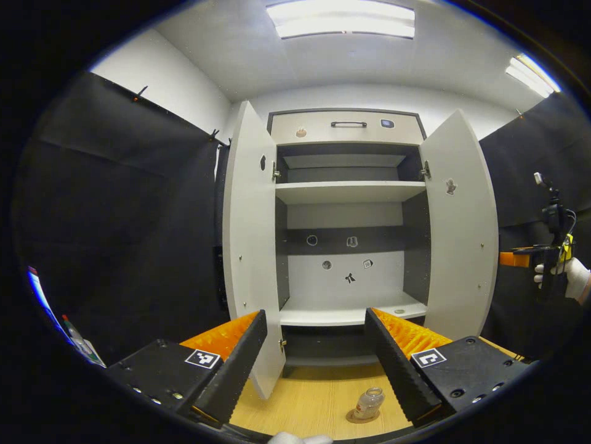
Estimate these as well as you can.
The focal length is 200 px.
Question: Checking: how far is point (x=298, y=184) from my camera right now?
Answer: 529 mm

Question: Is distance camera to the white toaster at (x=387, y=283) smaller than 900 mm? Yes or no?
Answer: No white toaster in view, so I can't say.

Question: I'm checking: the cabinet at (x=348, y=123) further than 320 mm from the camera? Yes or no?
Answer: yes

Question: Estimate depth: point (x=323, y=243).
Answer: 748 mm

